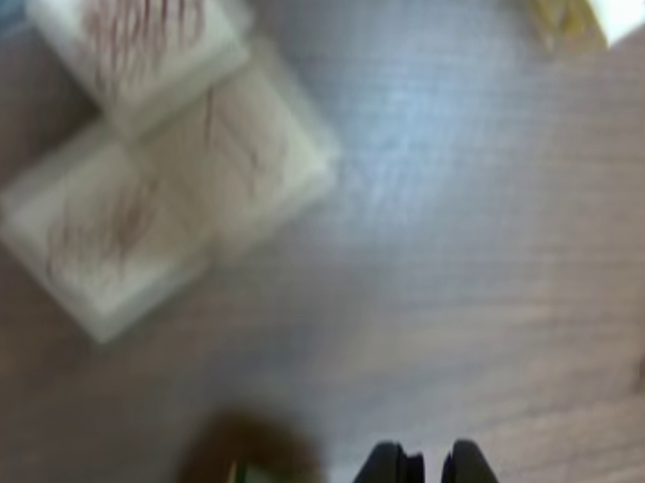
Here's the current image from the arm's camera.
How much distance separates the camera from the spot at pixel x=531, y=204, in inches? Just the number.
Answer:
6.1
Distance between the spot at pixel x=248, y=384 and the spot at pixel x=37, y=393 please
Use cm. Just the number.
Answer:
5.1
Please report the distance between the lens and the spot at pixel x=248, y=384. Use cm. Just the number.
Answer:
16.0
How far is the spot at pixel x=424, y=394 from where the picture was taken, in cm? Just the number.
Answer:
16.4
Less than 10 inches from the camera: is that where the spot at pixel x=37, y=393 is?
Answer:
yes
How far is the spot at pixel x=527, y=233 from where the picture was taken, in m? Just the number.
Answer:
0.156
